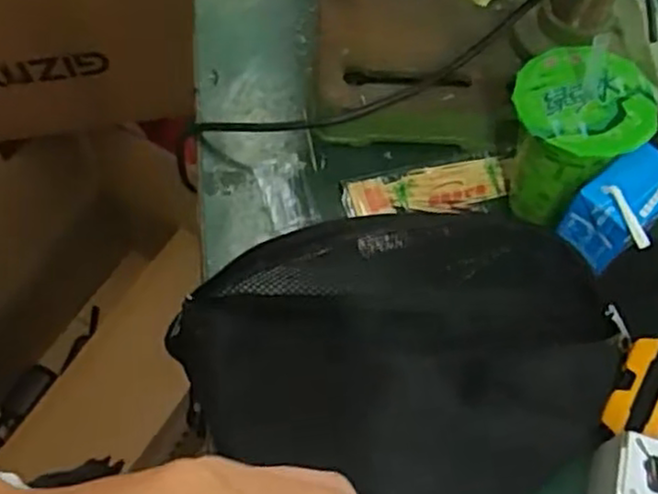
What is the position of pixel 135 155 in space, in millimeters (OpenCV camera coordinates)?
(-300, -141, 1104)

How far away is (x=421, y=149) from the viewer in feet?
1.899

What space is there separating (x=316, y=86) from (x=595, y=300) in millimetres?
264

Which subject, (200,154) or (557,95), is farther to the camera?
(200,154)

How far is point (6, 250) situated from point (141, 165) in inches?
11.22

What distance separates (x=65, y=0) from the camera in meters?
0.760

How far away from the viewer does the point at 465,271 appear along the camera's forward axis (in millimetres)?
523

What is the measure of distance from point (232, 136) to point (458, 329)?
23.8 cm

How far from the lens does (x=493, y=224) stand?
0.549 m

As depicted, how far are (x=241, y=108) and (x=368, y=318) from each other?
22.5cm

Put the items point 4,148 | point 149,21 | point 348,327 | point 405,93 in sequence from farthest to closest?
point 4,148
point 149,21
point 405,93
point 348,327

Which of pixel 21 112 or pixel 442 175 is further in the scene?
pixel 21 112

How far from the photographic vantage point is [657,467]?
16.23 inches

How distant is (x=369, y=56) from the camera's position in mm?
575

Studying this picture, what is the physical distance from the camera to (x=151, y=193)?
112.1 centimetres

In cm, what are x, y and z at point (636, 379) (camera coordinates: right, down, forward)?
(20.8, 8.9, 48.3)

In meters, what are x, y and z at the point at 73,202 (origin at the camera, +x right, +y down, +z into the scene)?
(-0.411, -0.071, 1.152)

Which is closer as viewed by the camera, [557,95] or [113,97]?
[557,95]

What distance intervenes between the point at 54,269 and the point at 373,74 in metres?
0.800

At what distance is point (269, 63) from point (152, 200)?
0.548 m

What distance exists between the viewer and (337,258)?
53.7 cm

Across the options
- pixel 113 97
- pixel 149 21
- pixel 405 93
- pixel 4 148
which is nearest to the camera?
pixel 405 93

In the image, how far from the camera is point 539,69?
1.529 ft
